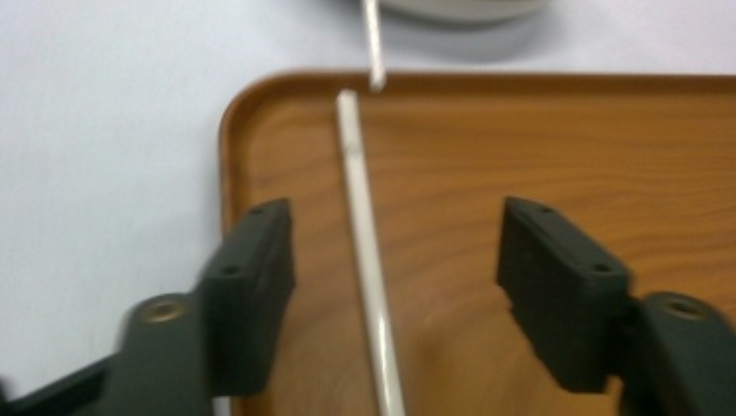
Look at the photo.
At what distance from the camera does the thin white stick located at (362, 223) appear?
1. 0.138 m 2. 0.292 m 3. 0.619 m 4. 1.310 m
1
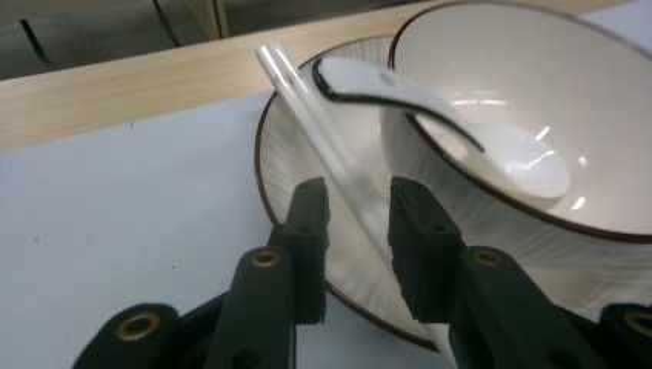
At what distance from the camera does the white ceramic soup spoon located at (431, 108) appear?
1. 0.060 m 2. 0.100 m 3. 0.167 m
2
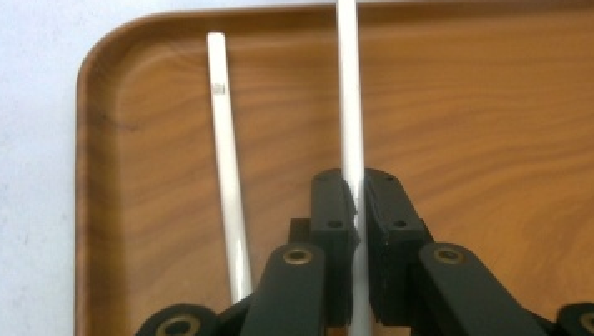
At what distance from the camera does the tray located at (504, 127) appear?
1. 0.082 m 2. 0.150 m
2
